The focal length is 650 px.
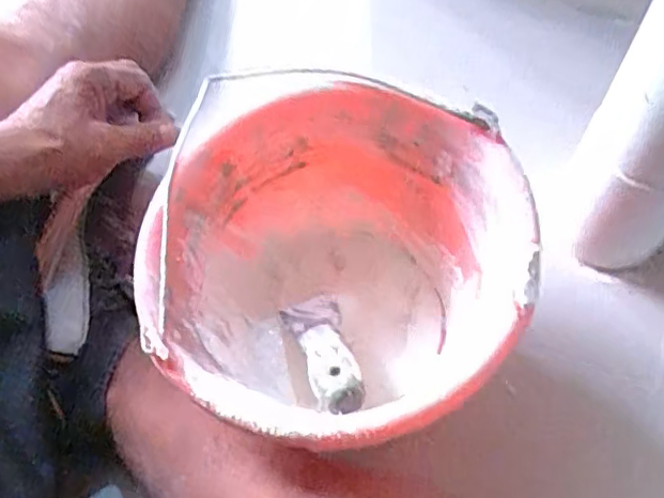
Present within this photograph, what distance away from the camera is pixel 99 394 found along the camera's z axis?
1.527 feet

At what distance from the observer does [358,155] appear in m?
0.52

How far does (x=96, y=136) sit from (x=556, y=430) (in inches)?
15.85

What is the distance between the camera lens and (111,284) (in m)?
0.49

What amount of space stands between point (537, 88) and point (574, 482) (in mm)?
335

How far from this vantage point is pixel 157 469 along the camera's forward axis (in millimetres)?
457

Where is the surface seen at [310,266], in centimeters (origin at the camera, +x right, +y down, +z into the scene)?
(-1.8, 1.5, 56.2)

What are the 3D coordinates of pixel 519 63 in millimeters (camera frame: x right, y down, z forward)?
(146, -145, 509)

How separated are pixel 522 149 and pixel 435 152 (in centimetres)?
32.6

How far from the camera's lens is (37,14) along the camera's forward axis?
0.60 metres

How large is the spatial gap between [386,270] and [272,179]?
5.47 inches

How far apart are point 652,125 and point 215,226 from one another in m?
0.30

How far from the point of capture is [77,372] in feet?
1.52

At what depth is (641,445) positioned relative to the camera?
0.49 metres

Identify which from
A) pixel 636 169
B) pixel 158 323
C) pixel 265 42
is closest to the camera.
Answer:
pixel 158 323

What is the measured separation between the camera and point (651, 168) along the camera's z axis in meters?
0.43

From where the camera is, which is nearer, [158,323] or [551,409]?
[158,323]

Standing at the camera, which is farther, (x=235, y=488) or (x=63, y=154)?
(x=63, y=154)

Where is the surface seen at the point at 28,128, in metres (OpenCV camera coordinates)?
(-0.206, -0.082, 0.443)

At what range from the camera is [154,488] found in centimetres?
45.3

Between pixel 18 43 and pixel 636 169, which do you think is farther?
pixel 18 43

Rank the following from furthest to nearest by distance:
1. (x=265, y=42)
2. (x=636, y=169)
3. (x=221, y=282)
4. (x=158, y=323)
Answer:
(x=265, y=42)
(x=221, y=282)
(x=636, y=169)
(x=158, y=323)

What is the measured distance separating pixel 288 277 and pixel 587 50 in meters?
0.30
